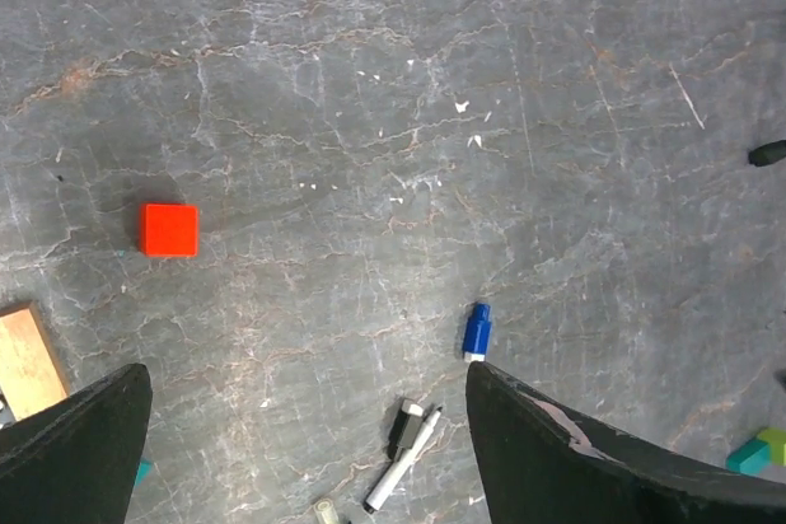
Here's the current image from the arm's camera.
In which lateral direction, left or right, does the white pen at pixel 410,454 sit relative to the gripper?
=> right
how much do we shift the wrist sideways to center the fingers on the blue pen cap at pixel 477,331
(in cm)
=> right 11.6cm
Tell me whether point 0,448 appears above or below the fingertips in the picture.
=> below
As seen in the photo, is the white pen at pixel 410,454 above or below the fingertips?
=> below
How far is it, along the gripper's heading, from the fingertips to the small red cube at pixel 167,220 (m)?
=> 0.121m
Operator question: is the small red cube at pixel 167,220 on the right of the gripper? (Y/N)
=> N
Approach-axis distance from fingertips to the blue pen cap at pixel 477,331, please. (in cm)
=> 14.3cm
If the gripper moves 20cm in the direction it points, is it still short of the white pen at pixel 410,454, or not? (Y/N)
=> N
